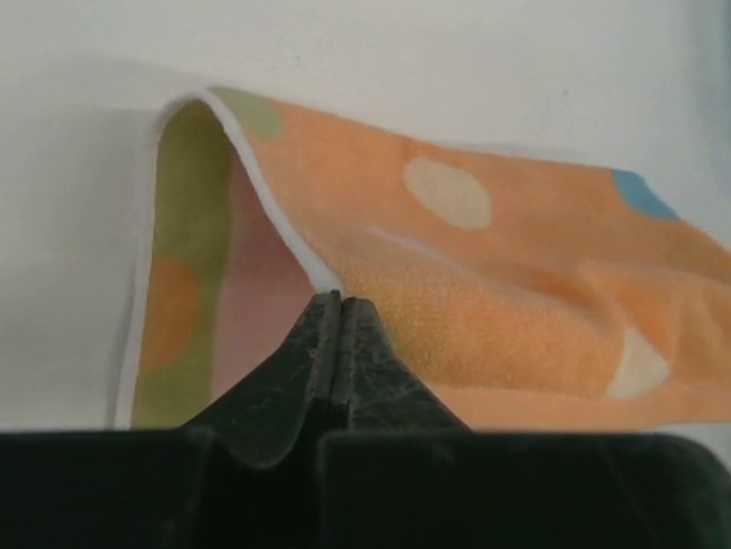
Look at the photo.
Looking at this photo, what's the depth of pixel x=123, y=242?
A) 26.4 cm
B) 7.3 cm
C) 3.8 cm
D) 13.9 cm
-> A)
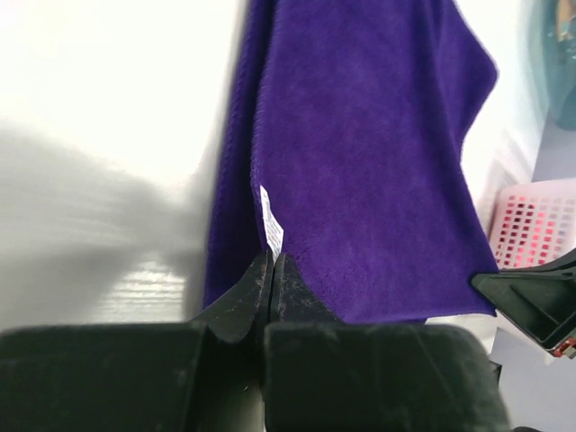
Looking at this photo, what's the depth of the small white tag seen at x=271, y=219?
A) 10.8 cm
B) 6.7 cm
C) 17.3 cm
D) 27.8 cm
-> C)
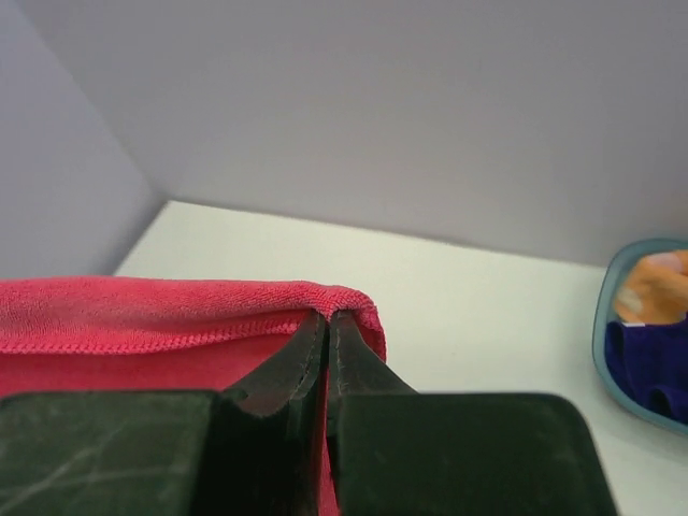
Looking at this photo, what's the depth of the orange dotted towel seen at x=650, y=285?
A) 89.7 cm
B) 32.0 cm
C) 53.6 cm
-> C)
